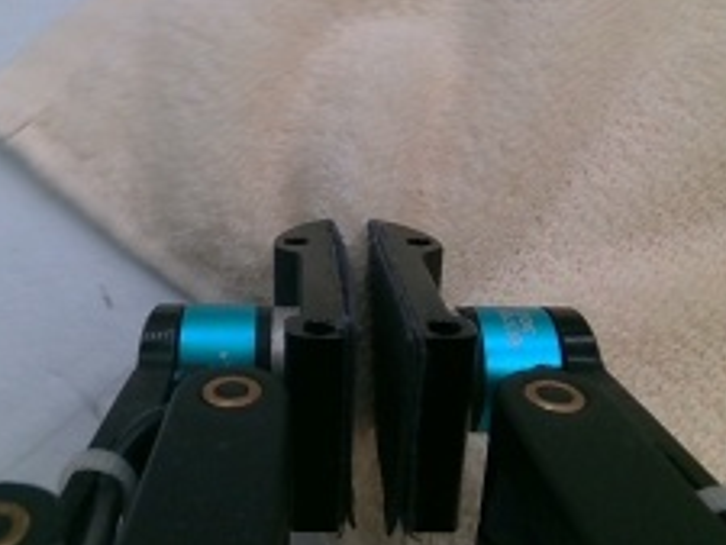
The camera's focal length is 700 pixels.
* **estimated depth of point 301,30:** 0.13 m
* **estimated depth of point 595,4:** 0.14 m
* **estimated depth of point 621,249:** 0.11 m
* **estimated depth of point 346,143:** 0.11 m
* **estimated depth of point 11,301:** 0.11 m
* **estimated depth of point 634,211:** 0.11 m
